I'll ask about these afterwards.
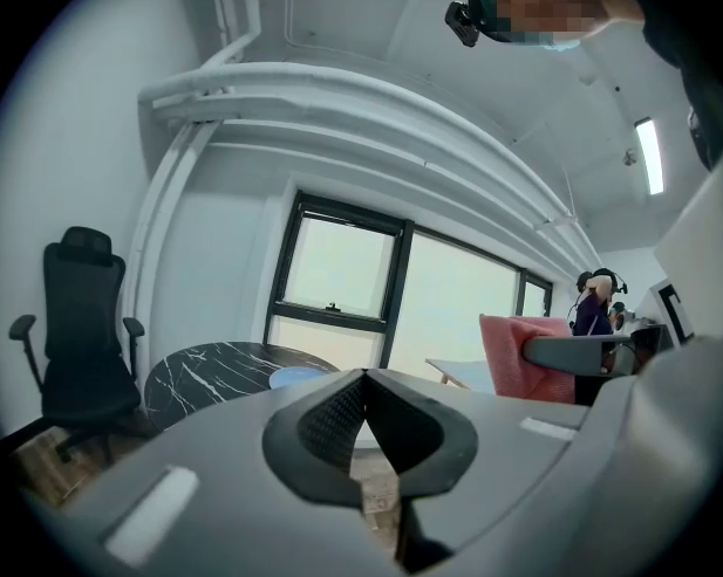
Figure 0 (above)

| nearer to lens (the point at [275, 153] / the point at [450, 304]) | the point at [275, 153] |
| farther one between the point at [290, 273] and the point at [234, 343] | the point at [290, 273] |
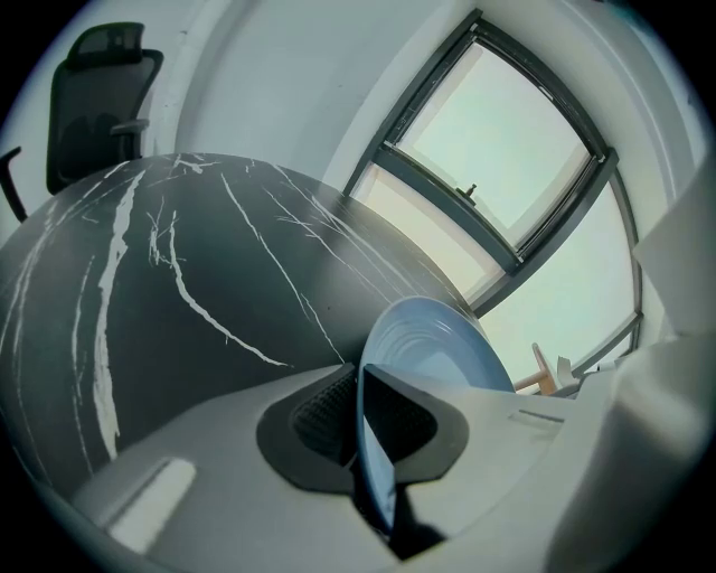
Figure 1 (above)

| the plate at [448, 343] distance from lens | 0.190 m |
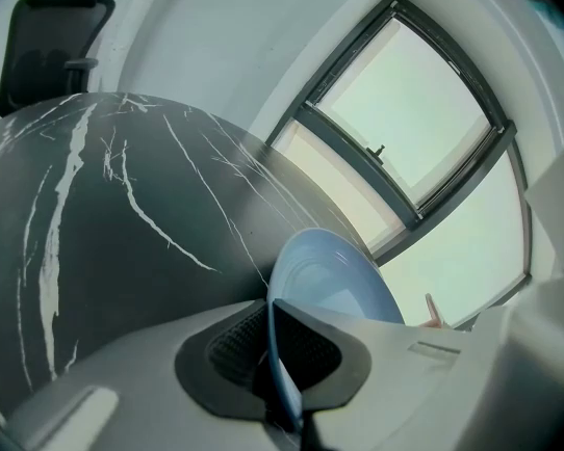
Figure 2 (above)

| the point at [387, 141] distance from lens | 0.678 m |
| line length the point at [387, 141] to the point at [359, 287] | 0.816 m |
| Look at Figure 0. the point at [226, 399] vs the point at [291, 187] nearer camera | the point at [226, 399] |
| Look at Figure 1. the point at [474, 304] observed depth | 0.807 m |
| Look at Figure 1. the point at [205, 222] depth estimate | 0.139 m |
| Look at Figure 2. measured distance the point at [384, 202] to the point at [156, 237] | 0.948 m |
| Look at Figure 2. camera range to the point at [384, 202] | 0.776 m |
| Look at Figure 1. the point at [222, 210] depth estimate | 0.164 m |
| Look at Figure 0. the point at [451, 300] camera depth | 1.572 m |
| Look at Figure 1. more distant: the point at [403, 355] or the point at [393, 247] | the point at [393, 247] |
